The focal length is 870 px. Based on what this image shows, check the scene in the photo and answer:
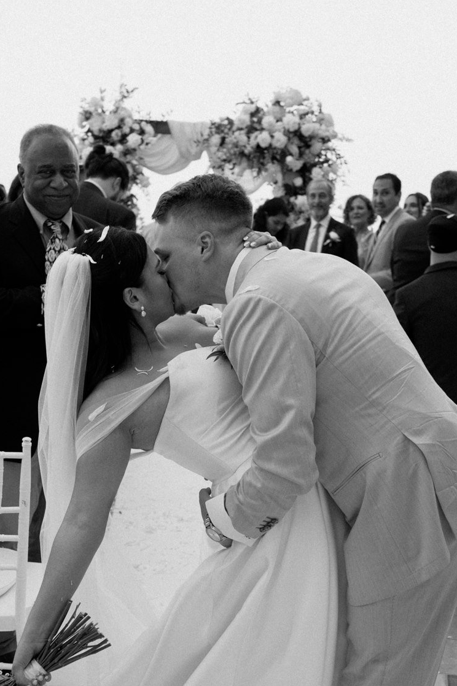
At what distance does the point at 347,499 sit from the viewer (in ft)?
5.87

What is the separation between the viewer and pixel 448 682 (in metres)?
3.53

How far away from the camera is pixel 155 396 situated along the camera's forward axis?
1.95m

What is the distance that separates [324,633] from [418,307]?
2768mm

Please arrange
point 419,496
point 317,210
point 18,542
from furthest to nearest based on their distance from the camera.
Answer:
point 317,210 > point 18,542 > point 419,496

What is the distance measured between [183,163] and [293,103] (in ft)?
13.2

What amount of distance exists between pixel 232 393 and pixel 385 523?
1.53 feet

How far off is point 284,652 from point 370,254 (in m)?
6.26

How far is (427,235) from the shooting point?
462 cm

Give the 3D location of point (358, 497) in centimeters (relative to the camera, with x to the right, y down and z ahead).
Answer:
(26, 32, 177)

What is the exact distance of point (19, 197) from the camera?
12.2 ft

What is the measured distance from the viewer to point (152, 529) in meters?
3.70

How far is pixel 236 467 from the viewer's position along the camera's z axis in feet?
6.39

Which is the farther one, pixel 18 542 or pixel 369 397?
pixel 18 542

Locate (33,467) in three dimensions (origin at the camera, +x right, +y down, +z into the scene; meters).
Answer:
(-0.80, 0.51, 3.51)

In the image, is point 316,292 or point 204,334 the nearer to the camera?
point 316,292

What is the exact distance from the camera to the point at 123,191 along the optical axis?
648cm

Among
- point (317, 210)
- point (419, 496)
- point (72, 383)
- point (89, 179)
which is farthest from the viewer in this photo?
point (317, 210)

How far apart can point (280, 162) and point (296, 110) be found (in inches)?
17.6

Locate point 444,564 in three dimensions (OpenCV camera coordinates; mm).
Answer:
(431, 442, 1731)

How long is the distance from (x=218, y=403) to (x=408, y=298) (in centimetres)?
263

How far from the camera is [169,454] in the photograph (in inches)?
78.7
